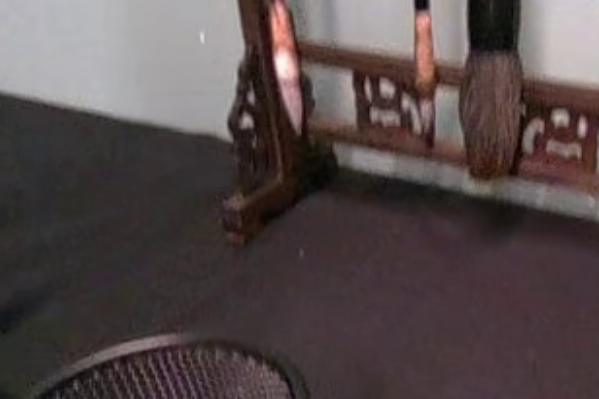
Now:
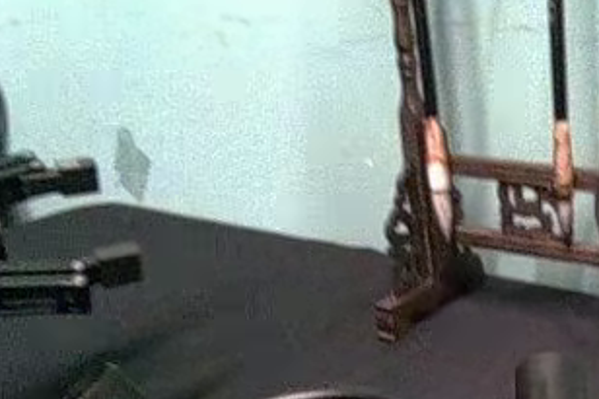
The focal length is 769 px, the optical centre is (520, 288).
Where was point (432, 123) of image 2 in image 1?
[277, 4]
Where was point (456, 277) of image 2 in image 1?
[308, 172]
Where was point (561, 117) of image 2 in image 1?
[422, 6]
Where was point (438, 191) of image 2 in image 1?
[286, 82]
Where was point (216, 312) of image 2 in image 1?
[31, 210]
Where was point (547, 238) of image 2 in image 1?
[407, 136]
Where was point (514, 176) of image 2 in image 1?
[371, 67]
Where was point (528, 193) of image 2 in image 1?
[385, 87]
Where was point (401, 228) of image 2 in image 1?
[246, 121]
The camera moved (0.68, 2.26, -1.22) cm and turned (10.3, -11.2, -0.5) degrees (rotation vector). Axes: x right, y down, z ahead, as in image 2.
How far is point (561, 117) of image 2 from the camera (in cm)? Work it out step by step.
Same point in image 1: (422, 6)
Lens distortion: small
Corrected for the turn = (422, 6) rotated by (-10.3, 11.2, 0.5) degrees = (576, 156)
Shift in y = 156 - 117 = 39 px
Pixels from centre = 156 - 288 = -132 px
Depth = (focal length * move down - pixels from centre * move ahead) / shift = (769 * 2.26 - (-132) * (-1.22)) / 39 = (1737.94 - 161.04) / 39 = 1576.9 / 39 = 40.4 cm
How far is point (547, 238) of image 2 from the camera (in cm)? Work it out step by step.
Same point in image 1: (407, 136)
Lens distortion: small
Corrected for the turn = (407, 136) rotated by (-10.3, 11.2, 0.5) degrees = (560, 277)
Shift in y = 277 - 238 = 39 px
Pixels from centre = 277 - 288 = -11 px
Depth = (focal length * move down - pixels from centre * move ahead) / shift = (769 * 2.26 - (-11) * (-1.22)) / 39 = (1737.94 - 13.42) / 39 = 1724.52 / 39 = 44.2 cm
